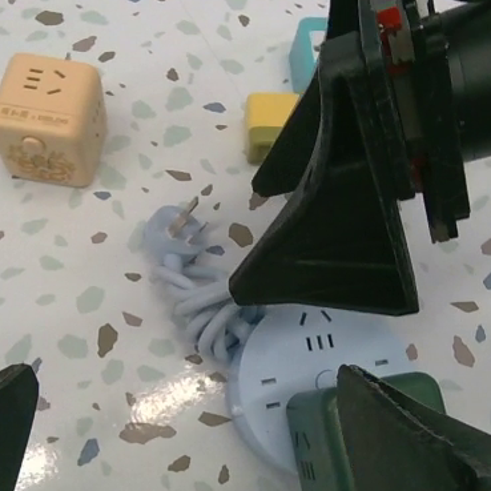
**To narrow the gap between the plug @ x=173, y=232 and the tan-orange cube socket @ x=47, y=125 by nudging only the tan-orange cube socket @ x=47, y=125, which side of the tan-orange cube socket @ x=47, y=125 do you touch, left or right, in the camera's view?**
Left

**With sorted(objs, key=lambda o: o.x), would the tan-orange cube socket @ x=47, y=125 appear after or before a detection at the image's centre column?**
Before

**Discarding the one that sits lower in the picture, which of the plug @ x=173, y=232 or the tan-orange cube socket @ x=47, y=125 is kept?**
The tan-orange cube socket

